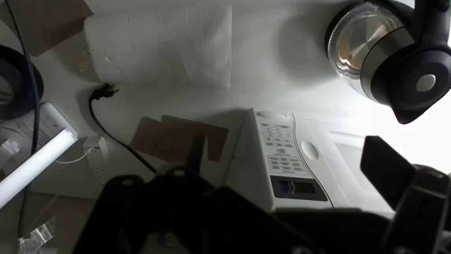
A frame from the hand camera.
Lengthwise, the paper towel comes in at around 275 mm.
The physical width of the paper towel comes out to 156 mm.
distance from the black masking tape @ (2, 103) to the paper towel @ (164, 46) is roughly 367 mm
